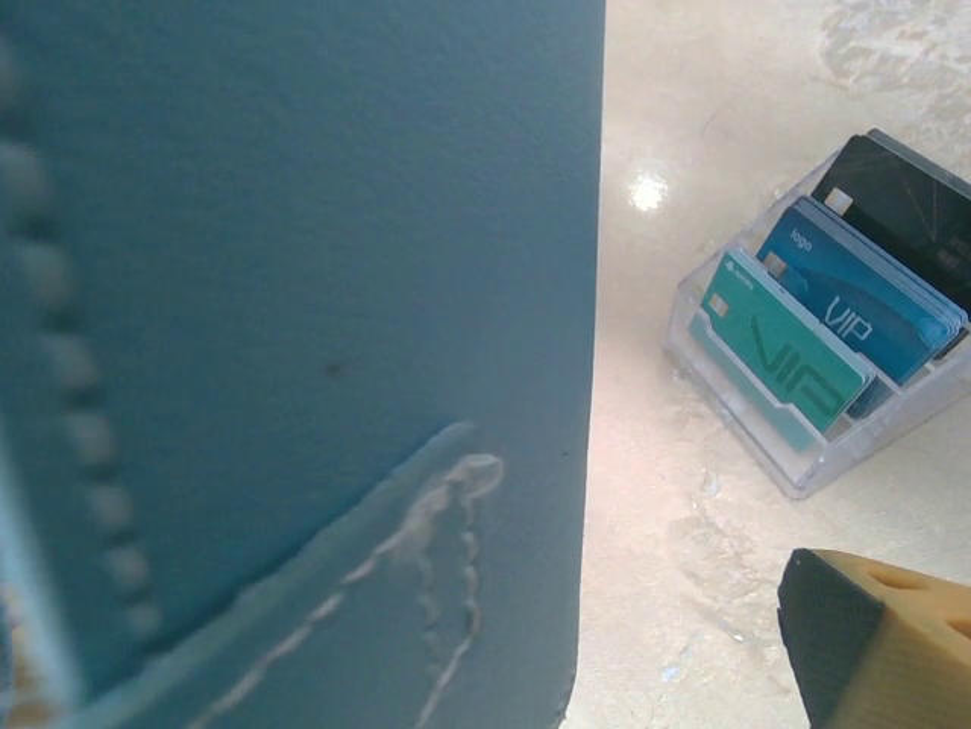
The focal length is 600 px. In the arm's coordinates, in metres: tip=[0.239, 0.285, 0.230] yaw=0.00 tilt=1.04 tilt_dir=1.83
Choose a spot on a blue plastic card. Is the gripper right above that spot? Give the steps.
Blue plastic card: at (857, 296)
Going straight down, the gripper lands at: (681, 656)
Error right in the picture ≈ 0.099 m
Error up in the picture ≈ 0.131 m
Picture right, in the arm's axes = (cos(yaw), sin(yaw)) = (cos(0.00), sin(0.00)) = (1.000, 0.000)
Picture up, in the arm's axes = (-sin(yaw), cos(yaw)) = (0.000, 1.000)
Move = error right × picture right + error up × picture up = 0.099 × (1.000, 0.000) + 0.131 × (0.000, 1.000) = (0.099, 0.131) m
New position = tip + move = (0.239, 0.285) + (0.099, 0.131) = (0.338, 0.416) m
Length of the move = √(0.099² + 0.131²) = 0.164 m
Lined up (within 0.02 m)? 0.164 ≥ 0.02, so no
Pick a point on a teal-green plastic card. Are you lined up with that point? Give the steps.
Teal-green plastic card: at (777, 362)
Going straight down, the gripper lands at: (681, 656)
Error right in the picture ≈ 0.065 m
Error up in the picture ≈ 0.118 m
Picture right, in the arm's axes = (cos(yaw), sin(yaw)) = (cos(0.00), sin(0.00)) = (1.000, 0.000)
Picture up, in the arm's axes = (-sin(yaw), cos(yaw)) = (0.000, 1.000)
Move = error right × picture right + error up × picture up = 0.065 × (1.000, 0.000) + 0.118 × (0.000, 1.000) = (0.065, 0.118) m
New position = tip + move = (0.239, 0.285) + (0.065, 0.118) = (0.304, 0.403) m
Length of the move = √(0.065² + 0.118²) = 0.135 m
Lined up (within 0.02 m)? 0.135 ≥ 0.02, so no
